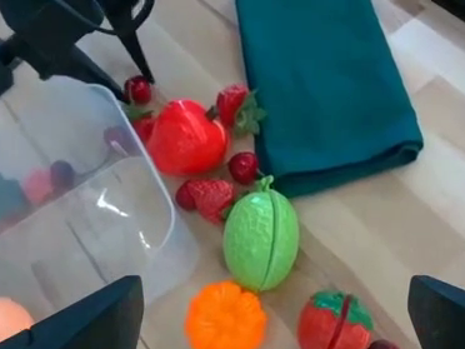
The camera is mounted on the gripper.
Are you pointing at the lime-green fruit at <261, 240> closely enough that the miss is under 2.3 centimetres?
No.
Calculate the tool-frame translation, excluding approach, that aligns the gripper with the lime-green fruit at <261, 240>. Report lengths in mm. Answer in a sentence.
In gripper coordinates, pointing the fingers straight at the lime-green fruit at <261, 240> calls for a shift of 4 millimetres to the left and 44 millimetres down.
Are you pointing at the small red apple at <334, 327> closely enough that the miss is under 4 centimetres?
No.
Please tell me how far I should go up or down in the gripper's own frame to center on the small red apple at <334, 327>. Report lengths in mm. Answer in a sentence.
The TCP, moving up or down in gripper coordinates to center on the small red apple at <334, 327>, needs to go 82 millimetres down.
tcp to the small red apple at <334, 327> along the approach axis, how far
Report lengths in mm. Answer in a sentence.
The remaining forward travel before the fingers are even with the small red apple at <334, 327> is 103 millimetres.
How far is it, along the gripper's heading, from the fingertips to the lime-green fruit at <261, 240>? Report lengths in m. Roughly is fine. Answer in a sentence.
The along-axis distance from the fingertips to the lime-green fruit at <261, 240> works out to 0.14 metres.
